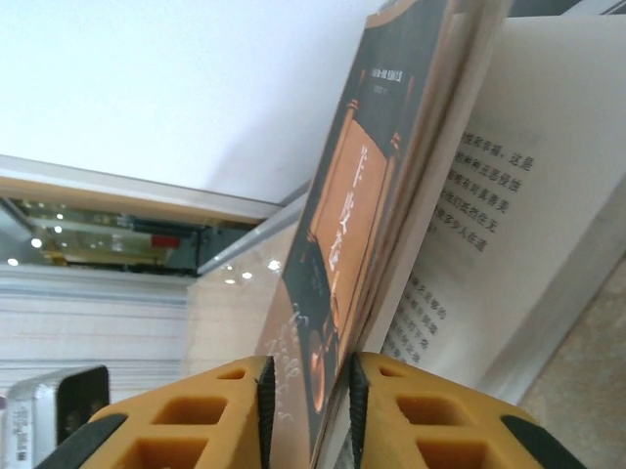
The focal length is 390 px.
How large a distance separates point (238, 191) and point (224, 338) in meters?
0.165

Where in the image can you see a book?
(362,225)

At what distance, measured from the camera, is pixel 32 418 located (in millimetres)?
166

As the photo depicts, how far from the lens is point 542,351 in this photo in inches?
3.90

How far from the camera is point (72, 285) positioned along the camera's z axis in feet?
2.024

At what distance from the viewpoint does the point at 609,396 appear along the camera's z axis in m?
0.084

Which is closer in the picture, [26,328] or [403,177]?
[403,177]

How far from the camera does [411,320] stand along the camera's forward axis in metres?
0.145

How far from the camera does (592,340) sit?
0.089 metres

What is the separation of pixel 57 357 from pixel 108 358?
2.85 inches

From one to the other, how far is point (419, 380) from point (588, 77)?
0.288ft

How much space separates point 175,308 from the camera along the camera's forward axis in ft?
2.246

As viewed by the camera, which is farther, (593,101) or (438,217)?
(438,217)

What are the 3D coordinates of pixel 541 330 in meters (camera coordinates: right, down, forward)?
(0.060, 0.026, 0.100)

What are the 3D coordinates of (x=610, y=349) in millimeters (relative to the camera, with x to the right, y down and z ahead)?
(67, 26, 85)

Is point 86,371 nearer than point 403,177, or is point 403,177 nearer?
point 403,177

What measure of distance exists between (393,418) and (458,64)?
7.3 cm

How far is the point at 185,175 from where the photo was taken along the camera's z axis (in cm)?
40.6
